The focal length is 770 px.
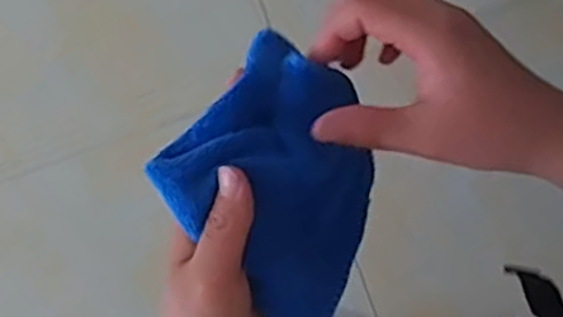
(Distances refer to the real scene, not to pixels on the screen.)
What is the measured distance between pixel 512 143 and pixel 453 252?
0.928 meters

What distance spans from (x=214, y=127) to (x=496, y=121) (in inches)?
4.93

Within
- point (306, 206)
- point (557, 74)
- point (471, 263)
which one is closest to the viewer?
point (306, 206)

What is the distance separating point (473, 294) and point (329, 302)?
35.57 inches

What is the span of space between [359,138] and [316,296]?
0.305 ft

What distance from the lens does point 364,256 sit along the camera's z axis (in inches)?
52.48

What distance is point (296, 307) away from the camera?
383 millimetres

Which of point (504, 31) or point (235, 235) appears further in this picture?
point (504, 31)

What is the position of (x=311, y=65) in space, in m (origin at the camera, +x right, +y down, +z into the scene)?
(0.014, -0.043, 0.357)

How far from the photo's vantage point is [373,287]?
134.8 cm

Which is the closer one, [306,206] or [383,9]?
[383,9]

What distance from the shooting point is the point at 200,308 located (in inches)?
13.12

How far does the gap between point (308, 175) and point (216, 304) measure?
7.3 centimetres

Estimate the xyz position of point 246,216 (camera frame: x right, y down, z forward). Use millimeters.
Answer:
(-15, 25, 338)

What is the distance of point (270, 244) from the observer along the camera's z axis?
0.360 m

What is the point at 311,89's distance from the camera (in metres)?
0.358

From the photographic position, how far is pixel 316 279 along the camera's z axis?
39.0cm

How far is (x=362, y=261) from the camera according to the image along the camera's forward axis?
1.343 m

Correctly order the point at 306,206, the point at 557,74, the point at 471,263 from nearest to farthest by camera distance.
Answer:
1. the point at 306,206
2. the point at 471,263
3. the point at 557,74

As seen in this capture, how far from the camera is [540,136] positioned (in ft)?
1.129

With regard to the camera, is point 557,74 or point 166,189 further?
point 557,74

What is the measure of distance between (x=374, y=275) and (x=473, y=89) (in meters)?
1.038

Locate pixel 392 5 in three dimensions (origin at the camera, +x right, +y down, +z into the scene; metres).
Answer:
(0.048, -0.067, 0.337)
